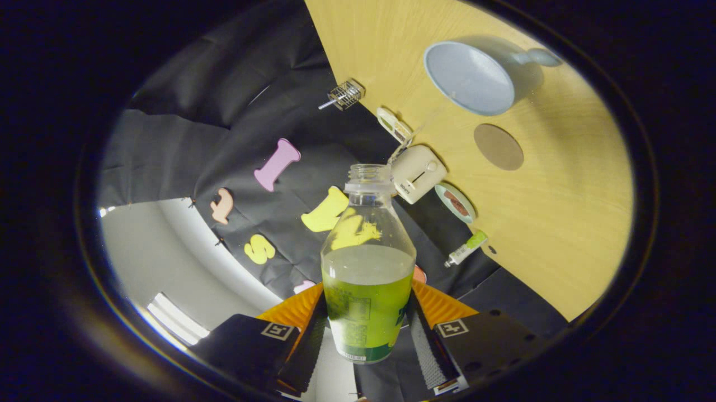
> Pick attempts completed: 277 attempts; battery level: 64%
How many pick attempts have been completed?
277 attempts
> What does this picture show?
A gripper holds an open clear bottle of green liquid in front of a wooden surface with assorted items and a dark cloth with colourful letter-like shapes.
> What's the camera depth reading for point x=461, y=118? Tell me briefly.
The z-distance from the camera to point x=461, y=118 is 0.296 metres.
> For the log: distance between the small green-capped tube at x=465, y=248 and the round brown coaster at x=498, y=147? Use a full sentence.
From the small green-capped tube at x=465, y=248 to the round brown coaster at x=498, y=147 it is 0.498 metres.
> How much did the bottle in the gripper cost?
Can't tell from the photo
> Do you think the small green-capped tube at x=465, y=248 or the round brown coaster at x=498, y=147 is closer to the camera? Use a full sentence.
For the small green-capped tube at x=465, y=248 versus the round brown coaster at x=498, y=147, closer to the camera is the round brown coaster.
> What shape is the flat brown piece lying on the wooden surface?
Round
